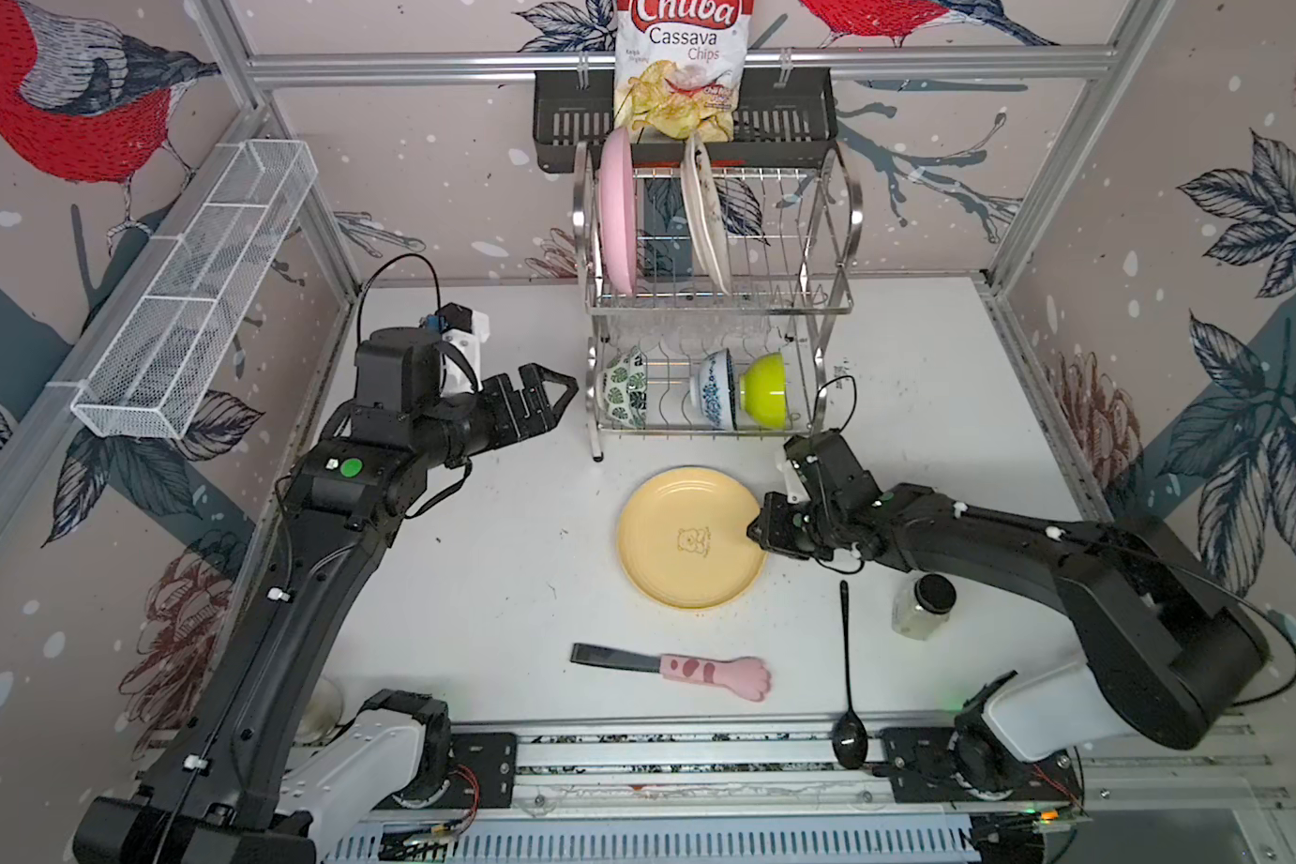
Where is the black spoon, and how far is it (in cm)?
(851, 746), 75.9 cm
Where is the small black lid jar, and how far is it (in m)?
(908, 618), 0.796 m
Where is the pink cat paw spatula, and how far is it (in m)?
(744, 676), 0.794 m
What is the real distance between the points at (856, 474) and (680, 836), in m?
0.420
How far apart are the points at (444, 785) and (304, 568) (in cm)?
41.8
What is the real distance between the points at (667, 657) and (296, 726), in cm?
47.4
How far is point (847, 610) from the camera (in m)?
0.858
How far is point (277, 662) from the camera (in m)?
0.423
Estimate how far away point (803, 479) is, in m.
0.755
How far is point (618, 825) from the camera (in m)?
0.718
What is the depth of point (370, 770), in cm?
55.9
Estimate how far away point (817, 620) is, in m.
0.851
